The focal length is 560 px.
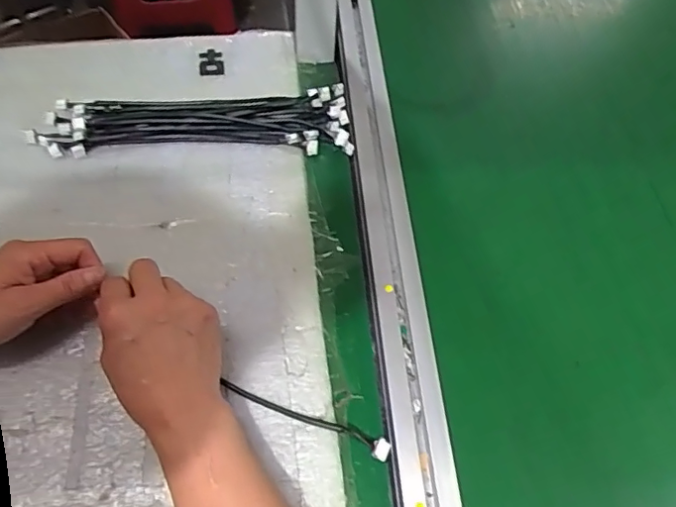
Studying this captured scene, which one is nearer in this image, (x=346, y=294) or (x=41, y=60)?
(x=346, y=294)

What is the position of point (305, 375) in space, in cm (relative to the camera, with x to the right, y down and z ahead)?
(-2.4, 9.1, 41.1)

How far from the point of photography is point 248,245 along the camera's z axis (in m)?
0.467

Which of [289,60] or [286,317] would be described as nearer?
[286,317]

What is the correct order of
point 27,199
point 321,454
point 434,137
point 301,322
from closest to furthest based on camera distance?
point 321,454
point 301,322
point 27,199
point 434,137

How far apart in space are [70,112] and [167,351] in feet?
0.927

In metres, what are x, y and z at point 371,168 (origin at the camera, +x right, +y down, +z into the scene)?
(0.032, -0.081, 0.534)

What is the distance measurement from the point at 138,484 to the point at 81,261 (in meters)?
0.161

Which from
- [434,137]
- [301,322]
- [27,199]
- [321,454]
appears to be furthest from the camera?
[434,137]

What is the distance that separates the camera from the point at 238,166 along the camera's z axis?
505 millimetres

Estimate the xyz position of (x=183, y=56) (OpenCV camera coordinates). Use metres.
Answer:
(-0.162, -0.207, 0.586)

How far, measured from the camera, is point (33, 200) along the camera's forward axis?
0.476 meters

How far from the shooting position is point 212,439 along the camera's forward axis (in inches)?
13.21

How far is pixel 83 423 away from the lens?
1.274 feet

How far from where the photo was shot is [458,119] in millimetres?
546

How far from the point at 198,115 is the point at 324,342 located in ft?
0.848

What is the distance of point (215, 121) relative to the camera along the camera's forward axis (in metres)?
0.532

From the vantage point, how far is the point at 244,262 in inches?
17.95

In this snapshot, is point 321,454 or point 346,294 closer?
point 321,454

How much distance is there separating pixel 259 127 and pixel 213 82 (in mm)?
82

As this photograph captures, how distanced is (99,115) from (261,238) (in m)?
0.195

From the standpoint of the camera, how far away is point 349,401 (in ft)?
1.345

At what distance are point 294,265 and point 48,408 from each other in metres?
0.207
